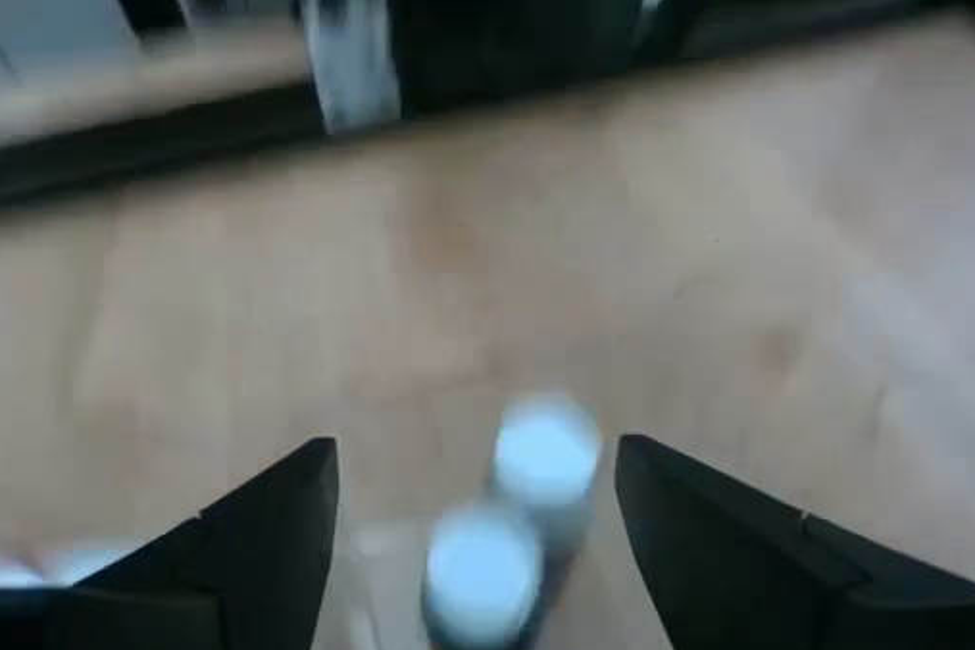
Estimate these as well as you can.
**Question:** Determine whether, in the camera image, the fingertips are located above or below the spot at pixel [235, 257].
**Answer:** Below.

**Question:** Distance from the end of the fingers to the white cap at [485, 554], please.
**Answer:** Roughly 5.4 cm.

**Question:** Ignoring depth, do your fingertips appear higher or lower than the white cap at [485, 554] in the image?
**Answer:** Higher.

